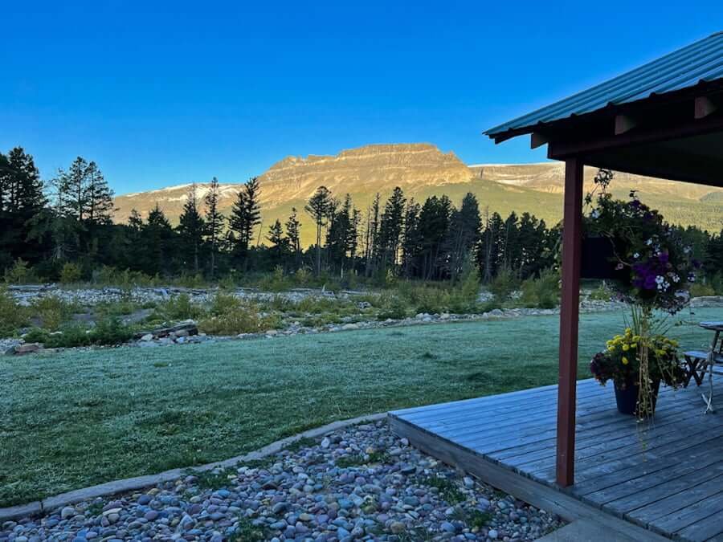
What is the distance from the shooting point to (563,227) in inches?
89.0

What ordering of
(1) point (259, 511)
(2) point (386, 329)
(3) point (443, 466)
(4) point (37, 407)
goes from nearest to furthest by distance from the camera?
(1) point (259, 511)
(3) point (443, 466)
(4) point (37, 407)
(2) point (386, 329)

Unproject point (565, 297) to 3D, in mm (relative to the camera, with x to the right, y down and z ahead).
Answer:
(954, 124, 2273)

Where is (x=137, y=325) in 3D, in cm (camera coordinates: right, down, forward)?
(-451, 110, 983)

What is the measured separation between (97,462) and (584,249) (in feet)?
9.86

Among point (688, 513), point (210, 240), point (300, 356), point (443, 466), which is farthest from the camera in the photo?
point (210, 240)

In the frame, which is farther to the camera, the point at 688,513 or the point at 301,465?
the point at 301,465

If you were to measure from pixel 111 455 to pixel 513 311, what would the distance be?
472 inches

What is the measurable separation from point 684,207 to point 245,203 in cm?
3484

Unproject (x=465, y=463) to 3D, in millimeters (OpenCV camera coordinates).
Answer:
(590, 1094, 2764)

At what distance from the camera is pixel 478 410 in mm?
3416

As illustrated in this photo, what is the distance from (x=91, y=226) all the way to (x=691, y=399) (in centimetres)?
3151

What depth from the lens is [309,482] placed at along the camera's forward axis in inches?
107

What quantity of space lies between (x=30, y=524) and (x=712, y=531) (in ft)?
9.59

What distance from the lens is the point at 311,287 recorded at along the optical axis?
21.3 m

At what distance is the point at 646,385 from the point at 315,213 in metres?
42.1

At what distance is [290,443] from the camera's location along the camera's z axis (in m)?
3.28

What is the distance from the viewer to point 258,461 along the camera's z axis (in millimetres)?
2994

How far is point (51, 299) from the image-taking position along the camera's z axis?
37.2ft

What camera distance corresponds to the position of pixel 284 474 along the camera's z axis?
2832 millimetres

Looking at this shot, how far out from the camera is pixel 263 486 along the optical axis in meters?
2.65

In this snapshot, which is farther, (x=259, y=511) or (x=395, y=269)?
(x=395, y=269)

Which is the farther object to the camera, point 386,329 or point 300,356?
point 386,329
